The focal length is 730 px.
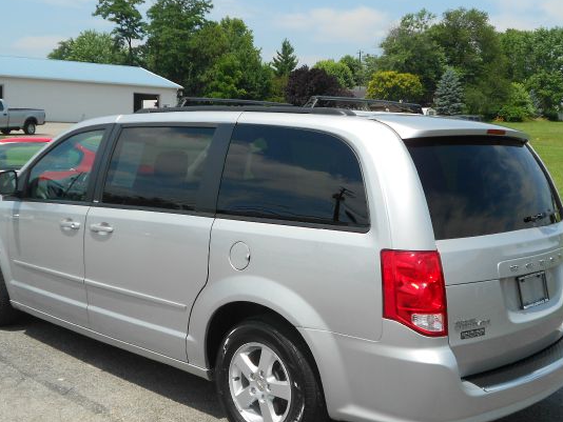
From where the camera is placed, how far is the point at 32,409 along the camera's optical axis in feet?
14.5

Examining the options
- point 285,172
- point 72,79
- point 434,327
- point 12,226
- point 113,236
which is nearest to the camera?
point 434,327

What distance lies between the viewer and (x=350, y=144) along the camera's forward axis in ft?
12.2

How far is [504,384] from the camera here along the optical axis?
356cm

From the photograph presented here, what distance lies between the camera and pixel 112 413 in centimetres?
441

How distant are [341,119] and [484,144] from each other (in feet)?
2.61

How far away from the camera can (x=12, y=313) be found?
609 cm

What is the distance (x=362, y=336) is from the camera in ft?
11.4

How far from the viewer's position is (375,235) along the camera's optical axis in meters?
3.46

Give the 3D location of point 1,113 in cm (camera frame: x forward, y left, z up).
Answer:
(3532, 1357, 476)

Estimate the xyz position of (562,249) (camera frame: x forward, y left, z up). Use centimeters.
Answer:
(411, -156, -22)

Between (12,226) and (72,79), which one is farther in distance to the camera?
(72,79)

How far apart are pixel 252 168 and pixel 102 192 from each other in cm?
133

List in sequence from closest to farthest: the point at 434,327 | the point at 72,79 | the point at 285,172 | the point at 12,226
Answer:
the point at 434,327
the point at 285,172
the point at 12,226
the point at 72,79

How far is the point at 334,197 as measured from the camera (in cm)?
369

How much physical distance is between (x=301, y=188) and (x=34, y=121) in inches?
1431

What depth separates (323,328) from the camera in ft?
11.7

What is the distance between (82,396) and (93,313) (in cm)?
57

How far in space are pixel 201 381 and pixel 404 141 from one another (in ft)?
7.80

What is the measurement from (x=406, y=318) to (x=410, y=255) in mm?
289

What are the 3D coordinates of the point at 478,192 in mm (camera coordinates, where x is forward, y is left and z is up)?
(3728, -992, 96)

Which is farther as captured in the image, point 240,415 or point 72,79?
point 72,79
